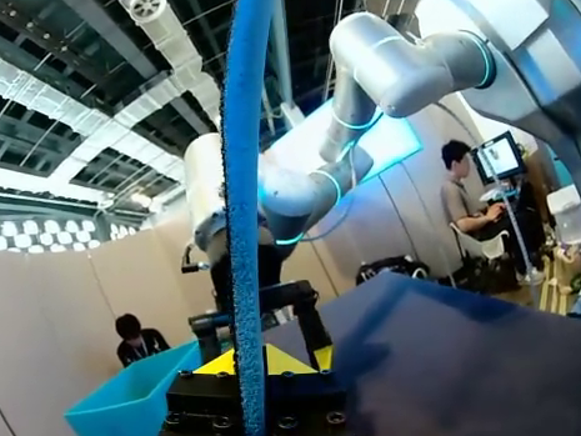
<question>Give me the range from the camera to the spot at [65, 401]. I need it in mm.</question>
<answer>Its depth is about 914 millimeters.</answer>
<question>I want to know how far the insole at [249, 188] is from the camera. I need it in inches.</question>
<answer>The camera is 2.3 inches from the insole at [249, 188].</answer>
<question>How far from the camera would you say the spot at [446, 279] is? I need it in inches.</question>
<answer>It's 77.2 inches away.</answer>
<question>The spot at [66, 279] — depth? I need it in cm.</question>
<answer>Approximately 159.1 centimeters.</answer>
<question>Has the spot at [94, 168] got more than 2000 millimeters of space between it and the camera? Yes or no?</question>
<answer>Yes</answer>
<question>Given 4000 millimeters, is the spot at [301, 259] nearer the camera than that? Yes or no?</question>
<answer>Yes</answer>
